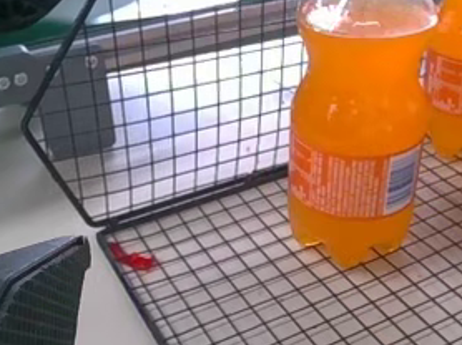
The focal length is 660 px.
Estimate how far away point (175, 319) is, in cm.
30.1
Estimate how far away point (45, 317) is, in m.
0.082
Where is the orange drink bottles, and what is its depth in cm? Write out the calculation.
Location: (361, 93)
Edge pixels: (303, 78), (423, 86)
Span in pixels = √((423 − 303)² + (86 − 78)²) = 120 px
Actual span ≈ 5.3 cm
Depth = focal length × actual span ÷ span in pixels = 660 × 5.3 ÷ 120 = 29.1 cm
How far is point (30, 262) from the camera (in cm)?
8.3
